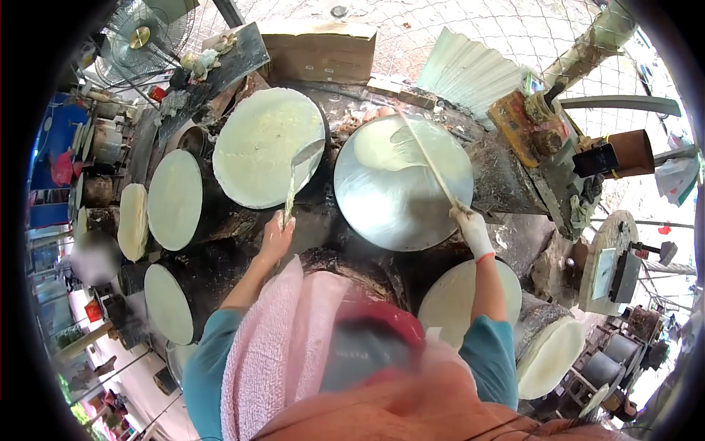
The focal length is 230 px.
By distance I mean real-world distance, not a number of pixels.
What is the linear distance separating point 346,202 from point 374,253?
768 mm

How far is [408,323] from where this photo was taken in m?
0.328

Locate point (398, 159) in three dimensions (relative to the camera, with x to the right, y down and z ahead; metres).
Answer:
(0.078, -0.201, 0.578)

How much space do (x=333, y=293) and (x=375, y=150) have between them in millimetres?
411

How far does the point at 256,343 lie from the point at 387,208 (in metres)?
0.474

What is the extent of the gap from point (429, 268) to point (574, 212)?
1.793ft

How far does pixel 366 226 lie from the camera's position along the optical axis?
60.7 centimetres

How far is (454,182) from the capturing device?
1.876 ft

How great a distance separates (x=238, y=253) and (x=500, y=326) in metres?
1.219

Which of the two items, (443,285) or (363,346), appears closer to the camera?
(363,346)

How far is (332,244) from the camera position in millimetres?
1373

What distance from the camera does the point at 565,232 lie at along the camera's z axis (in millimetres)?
505

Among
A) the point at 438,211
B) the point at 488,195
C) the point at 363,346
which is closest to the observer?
the point at 363,346

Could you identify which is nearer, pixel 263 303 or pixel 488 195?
pixel 263 303

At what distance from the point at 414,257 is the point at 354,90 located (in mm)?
1168

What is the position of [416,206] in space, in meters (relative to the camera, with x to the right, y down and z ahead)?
(0.125, -0.076, 0.595)

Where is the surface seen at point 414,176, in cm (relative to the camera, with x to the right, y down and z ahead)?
(12.2, -15.7, 58.7)

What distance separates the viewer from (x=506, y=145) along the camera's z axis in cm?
55.3

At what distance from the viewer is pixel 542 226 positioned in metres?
1.350

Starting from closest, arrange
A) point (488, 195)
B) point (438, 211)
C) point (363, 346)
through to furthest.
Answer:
1. point (363, 346)
2. point (438, 211)
3. point (488, 195)

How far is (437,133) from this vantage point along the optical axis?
580 mm

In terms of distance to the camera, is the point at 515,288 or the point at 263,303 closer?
the point at 263,303

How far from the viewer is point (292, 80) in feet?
4.263
